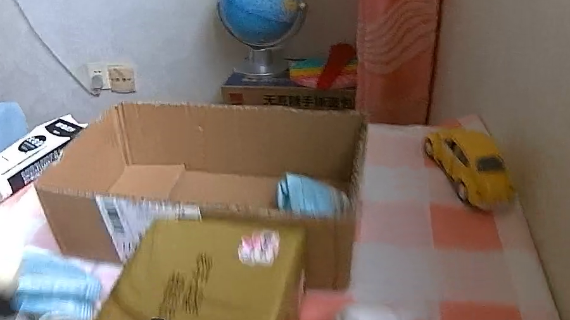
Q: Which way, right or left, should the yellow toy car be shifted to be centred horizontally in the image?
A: left
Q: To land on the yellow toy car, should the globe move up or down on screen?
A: down
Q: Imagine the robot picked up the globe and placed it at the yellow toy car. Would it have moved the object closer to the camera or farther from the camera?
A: closer
